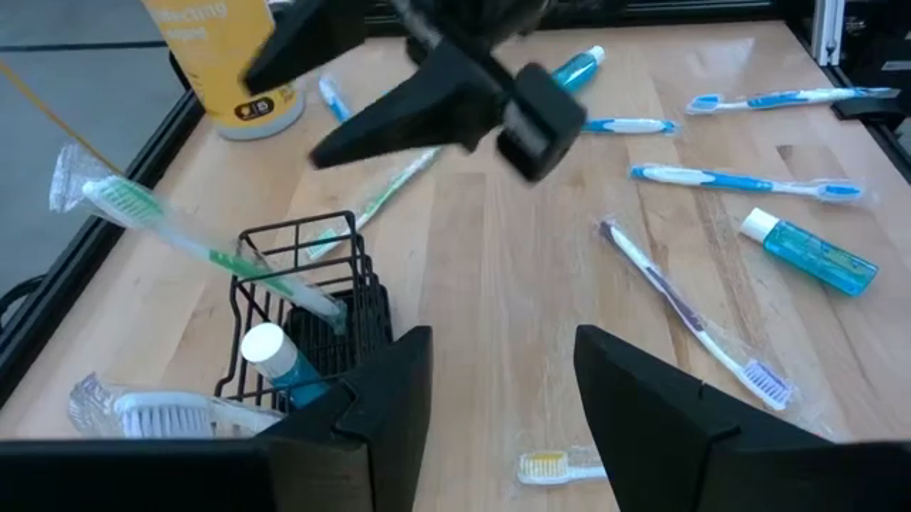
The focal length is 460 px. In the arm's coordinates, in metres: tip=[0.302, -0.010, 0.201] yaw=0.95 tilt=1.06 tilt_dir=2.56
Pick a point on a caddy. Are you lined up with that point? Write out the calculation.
Caddy: at (308, 307)
Where the gripper would land, going straight down: below the image
Gap right in the image ~ -0.125 m
Gap up in the image ~ 0.125 m
Image right, in the arm's axes = (cos(yaw), sin(yaw)) = (cos(0.95), sin(0.95)) = (0.582, 0.813)
Image up, in the arm's axes = (-sin(yaw), cos(yaw)) = (-0.813, 0.582)
Move = gap right * image right + gap up * image up = -0.125 * (0.582, 0.813) + 0.125 * (-0.813, 0.582) = (-0.174, -0.029) m
Target = tip + move = (0.302, -0.010) + (-0.174, -0.029) = (0.128, -0.039) m
Length of the move = sqrt((-0.174)**2 + (-0.029)**2) = 0.176 m
Lined up (within 0.02 m)? 0.176 >= 0.02, so no
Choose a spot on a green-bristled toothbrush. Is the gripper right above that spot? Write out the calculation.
Green-bristled toothbrush: at (199, 243)
Where the gripper would land, going straight down: below the image
Gap right in the image ~ -0.150 m
Gap up in the image ~ 0.105 m
Image right, in the arm's axes = (cos(yaw), sin(yaw)) = (cos(0.95), sin(0.95)) = (0.582, 0.813)
Image up, in the arm's axes = (-sin(yaw), cos(yaw)) = (-0.813, 0.582)
Move = gap right * image right + gap up * image up = -0.150 * (0.582, 0.813) + 0.105 * (-0.813, 0.582) = (-0.173, -0.061) m
Target = tip + move = (0.302, -0.010) + (-0.173, -0.061) = (0.129, -0.071) m
Length of the move = sqrt((-0.173)**2 + (-0.061)**2) = 0.183 m
Lined up (within 0.02 m)? 0.183 >= 0.02, so no
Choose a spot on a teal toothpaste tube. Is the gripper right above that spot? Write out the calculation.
Teal toothpaste tube: at (278, 360)
Where the gripper would land, going straight down: below the image
Gap right in the image ~ -0.110 m
Gap up in the image ~ 0.058 m
Image right, in the arm's axes = (cos(yaw), sin(yaw)) = (cos(0.95), sin(0.95)) = (0.582, 0.813)
Image up, in the arm's axes = (-sin(yaw), cos(yaw)) = (-0.813, 0.582)
Move = gap right * image right + gap up * image up = -0.110 * (0.582, 0.813) + 0.058 * (-0.813, 0.582) = (-0.111, -0.056) m
Target = tip + move = (0.302, -0.010) + (-0.111, -0.056) = (0.191, -0.066) m
Length of the move = sqrt((-0.111)**2 + (-0.056)**2) = 0.124 m
Lined up (within 0.02 m)? 0.124 >= 0.02, so no
